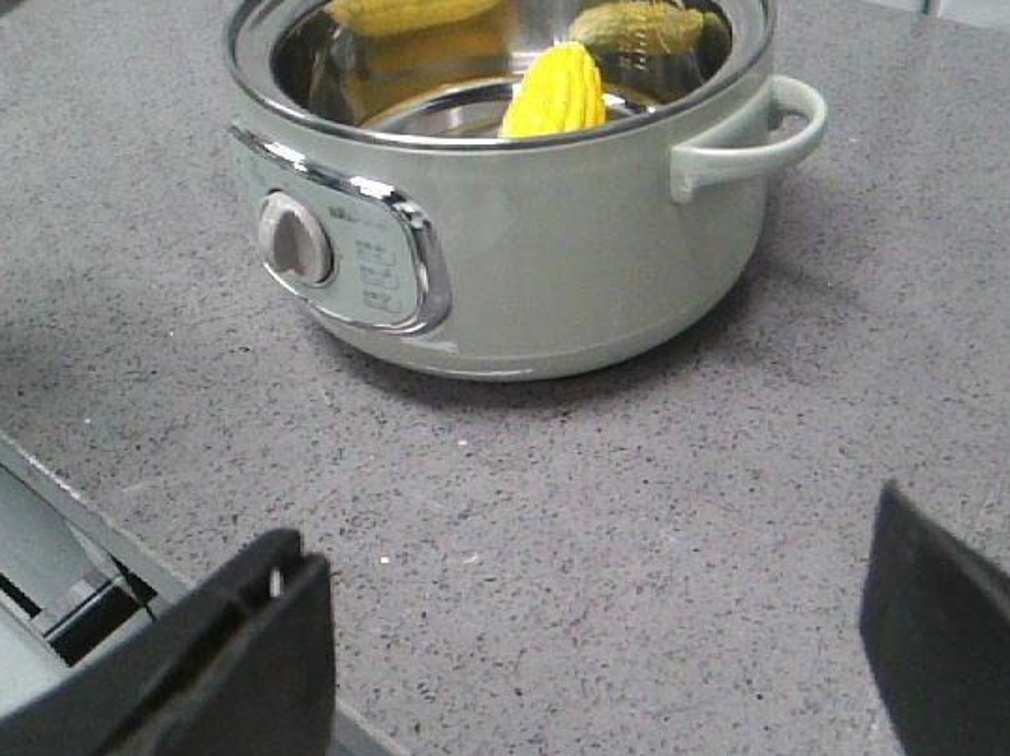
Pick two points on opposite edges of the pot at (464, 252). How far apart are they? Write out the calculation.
Real size ≈ 23.4 cm
Edge pixels: (237, 168), (825, 121)
Size in the image = √((825 − 237)² + (168 − 121)²) = 590 px
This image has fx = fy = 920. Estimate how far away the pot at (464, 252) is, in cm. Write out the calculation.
Depth = focal length × real size / size in the image = 920 × 23.4 / 590 = 36.5 cm
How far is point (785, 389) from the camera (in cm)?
41.7
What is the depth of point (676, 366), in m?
0.429
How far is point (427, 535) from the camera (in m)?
0.364
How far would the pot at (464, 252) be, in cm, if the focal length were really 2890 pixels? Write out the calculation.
Depth = focal length × real size / size in the image = 2890 × 23.4 / 590 = 114.6 cm
